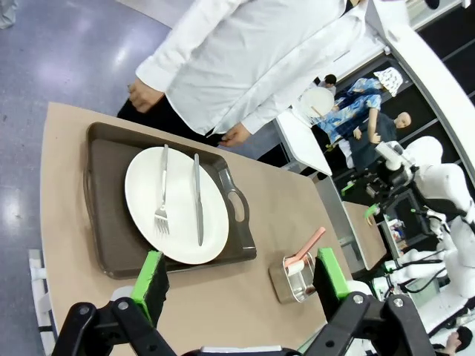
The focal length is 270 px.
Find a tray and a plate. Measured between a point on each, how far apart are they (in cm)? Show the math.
Tray: pixel (122, 248), depth ≈ 40.4 cm
Plate: pixel (179, 246), depth ≈ 48.0 cm
Gap across the image ≈ 8.0 cm
Depth gap = 48.0 − 40.4 = 7.6 cm
Total distance = √(gap across the image² + depth gap²) = √(8.0² + 7.6²) = 11.0 cm
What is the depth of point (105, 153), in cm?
46.1
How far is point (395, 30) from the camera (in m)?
3.423
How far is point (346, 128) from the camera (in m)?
2.018
